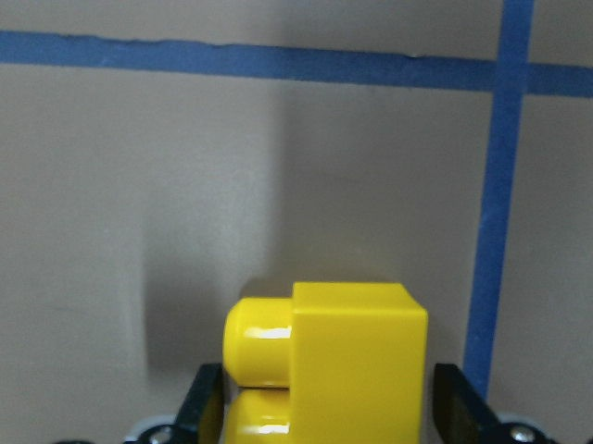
Prompt: How far into the scene is point 80,260, counting from the camera? In mm, please.
Response: 151 millimetres

Prompt: What is the distance between the yellow block @ 330,355 and point 532,271, measured point to point? In mm, please. Don't guess: give "unknown" if it isn't shown.
Response: 81 millimetres

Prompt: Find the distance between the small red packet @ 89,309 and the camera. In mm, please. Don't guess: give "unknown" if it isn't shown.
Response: unknown

